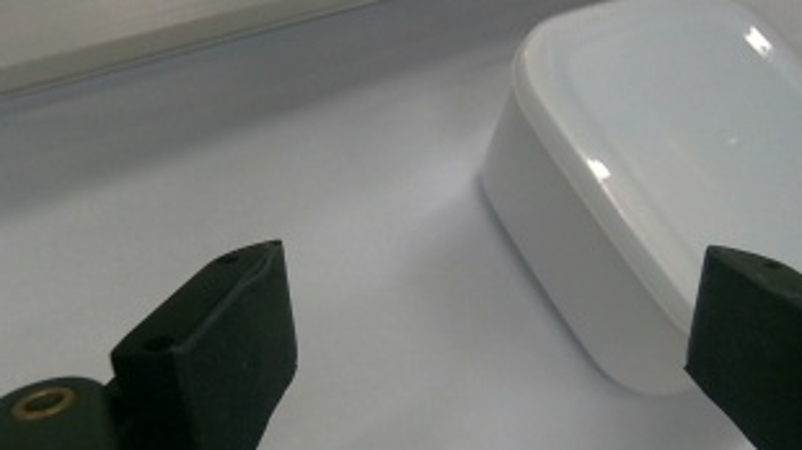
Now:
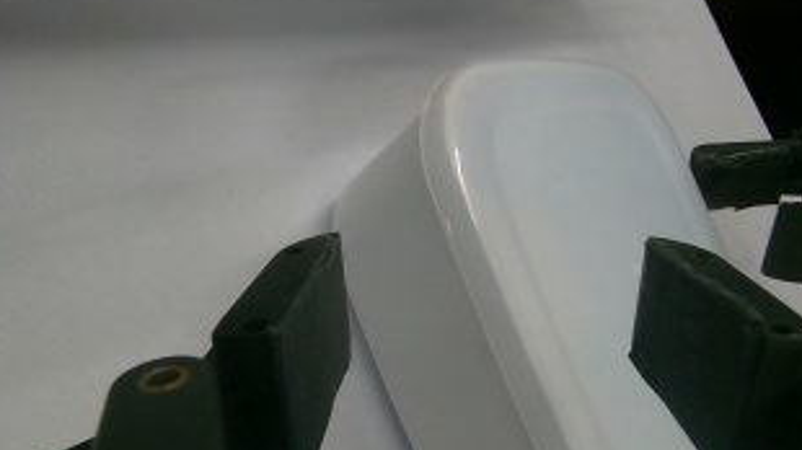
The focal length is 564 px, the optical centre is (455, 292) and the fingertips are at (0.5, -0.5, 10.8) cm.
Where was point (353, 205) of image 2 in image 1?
[489, 162]
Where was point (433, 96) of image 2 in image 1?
[517, 57]
